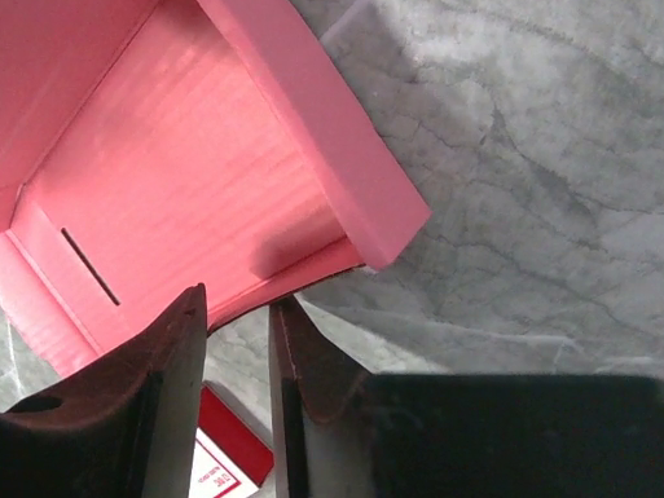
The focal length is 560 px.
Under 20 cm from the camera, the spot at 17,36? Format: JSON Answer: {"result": true}
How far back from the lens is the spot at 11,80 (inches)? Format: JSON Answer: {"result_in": 4.8}
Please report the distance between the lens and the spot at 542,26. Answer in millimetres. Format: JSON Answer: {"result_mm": 103}
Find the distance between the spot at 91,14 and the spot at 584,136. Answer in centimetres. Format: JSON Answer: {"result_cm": 10.5}
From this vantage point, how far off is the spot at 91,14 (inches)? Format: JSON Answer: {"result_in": 4.6}
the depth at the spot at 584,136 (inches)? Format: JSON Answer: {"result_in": 4.3}
